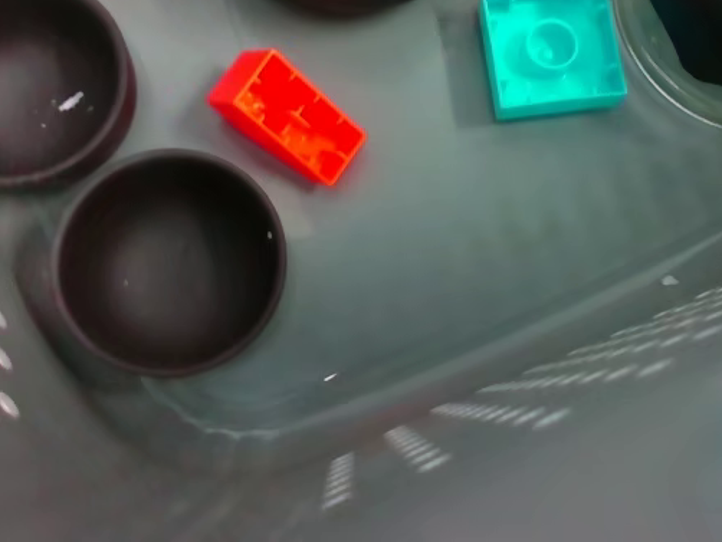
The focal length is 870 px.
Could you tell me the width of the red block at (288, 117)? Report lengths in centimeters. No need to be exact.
roughly 2 cm
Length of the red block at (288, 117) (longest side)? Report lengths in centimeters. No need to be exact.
Roughly 4 cm at its longest.
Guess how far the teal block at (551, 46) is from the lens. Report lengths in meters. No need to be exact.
Maybe 0.22 m.
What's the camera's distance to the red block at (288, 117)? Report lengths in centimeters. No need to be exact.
Around 20 cm.
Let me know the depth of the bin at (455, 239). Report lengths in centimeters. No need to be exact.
Maybe 21 cm.
